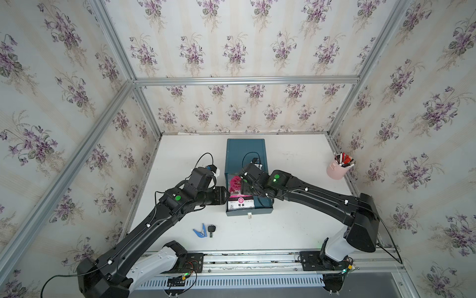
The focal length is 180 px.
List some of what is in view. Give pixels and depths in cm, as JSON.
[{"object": "pens in cup", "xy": [344, 161], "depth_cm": 96.8}, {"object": "blue plastic clip", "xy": [203, 234], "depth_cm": 80.1}]
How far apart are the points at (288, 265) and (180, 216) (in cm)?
52.5
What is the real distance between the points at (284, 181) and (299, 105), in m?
0.725
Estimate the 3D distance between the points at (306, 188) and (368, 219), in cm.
14.9
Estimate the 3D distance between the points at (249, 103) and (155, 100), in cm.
55.7
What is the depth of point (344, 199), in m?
0.458
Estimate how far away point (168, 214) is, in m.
0.472
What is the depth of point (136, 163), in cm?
101.3
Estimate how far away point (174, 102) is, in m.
1.076
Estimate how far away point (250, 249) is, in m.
0.778
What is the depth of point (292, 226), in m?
0.839
